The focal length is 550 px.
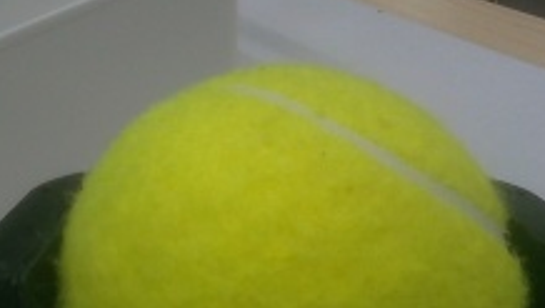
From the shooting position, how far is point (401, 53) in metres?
0.34

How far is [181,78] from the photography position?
24.8 cm

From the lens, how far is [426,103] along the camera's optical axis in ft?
1.00

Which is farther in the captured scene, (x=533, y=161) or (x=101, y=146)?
(x=533, y=161)

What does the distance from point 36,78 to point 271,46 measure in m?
0.18

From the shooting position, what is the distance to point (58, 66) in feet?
0.64

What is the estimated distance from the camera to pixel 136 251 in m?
0.06

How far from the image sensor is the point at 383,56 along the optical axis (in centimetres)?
34.0

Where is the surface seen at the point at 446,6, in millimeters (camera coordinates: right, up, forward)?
(134, 115, 440)

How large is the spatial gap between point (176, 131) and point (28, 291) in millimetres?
26

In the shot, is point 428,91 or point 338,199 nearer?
point 338,199

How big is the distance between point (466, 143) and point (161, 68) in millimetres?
154

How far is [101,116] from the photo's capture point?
222 millimetres

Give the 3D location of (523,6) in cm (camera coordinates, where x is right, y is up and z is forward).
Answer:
(78.9, 46.5, 179.9)

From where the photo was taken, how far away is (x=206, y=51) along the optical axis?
0.25 m

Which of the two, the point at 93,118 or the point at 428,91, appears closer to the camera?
the point at 93,118

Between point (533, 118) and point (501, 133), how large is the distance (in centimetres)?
2.3
